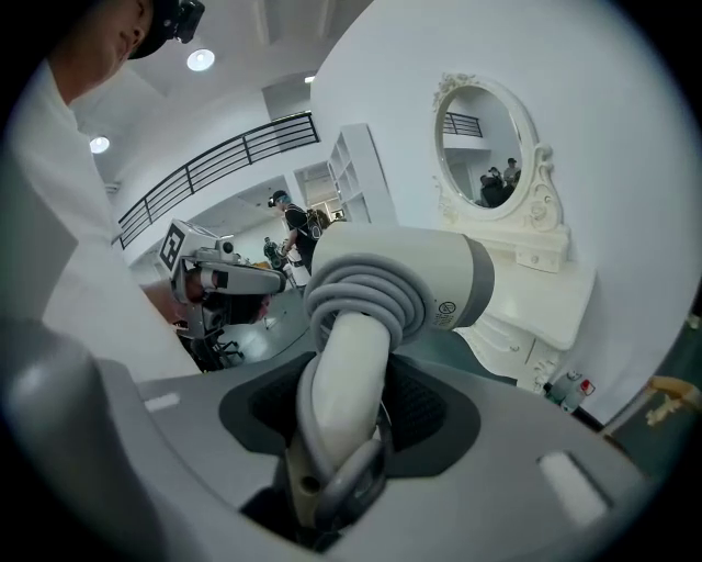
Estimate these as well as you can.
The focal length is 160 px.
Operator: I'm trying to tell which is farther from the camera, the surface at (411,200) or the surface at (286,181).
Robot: The surface at (286,181).
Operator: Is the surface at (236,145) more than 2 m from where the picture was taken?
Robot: Yes.
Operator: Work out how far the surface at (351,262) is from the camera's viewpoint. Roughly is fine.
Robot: 0.1 m.
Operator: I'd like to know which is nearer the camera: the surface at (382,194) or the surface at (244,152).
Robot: The surface at (382,194).
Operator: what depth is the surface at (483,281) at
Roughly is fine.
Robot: 0.1 m.
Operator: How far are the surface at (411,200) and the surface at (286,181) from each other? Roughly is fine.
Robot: 2.9 m.
